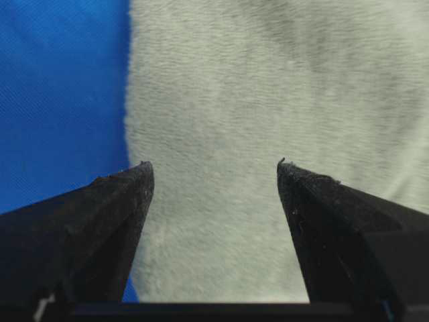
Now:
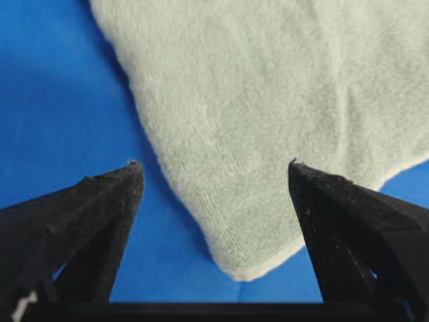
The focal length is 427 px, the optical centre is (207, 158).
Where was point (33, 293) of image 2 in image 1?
on the gripper
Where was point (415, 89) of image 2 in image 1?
out of view
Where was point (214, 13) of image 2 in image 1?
out of view
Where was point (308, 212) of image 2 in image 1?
on the gripper
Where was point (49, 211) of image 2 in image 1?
on the gripper
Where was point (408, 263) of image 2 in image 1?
on the gripper
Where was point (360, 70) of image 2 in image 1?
out of view
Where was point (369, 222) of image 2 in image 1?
on the gripper
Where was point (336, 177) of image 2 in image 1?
on the gripper
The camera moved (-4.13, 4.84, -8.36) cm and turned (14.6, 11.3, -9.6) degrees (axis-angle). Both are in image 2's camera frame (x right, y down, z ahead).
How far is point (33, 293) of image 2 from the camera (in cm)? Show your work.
Same point in image 1: it moves with the camera, so can't triangulate
Depth by eye: about 8.7 cm
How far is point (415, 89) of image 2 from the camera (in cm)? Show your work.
Same point in image 1: out of view, so can't triangulate
Depth by eye: about 26.9 cm
